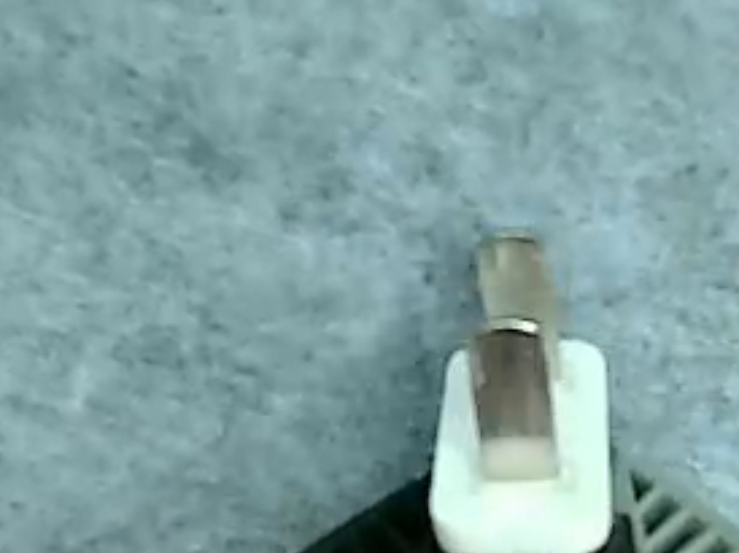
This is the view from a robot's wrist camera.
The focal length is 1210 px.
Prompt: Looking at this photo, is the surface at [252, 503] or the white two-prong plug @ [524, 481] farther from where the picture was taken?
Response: the surface at [252, 503]

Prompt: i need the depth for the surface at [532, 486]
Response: 0.104 metres

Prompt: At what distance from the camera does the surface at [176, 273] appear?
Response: 0.115 metres

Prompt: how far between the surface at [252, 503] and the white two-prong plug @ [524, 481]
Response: 0.033 metres

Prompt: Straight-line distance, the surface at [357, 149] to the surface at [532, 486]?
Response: 0.033 metres

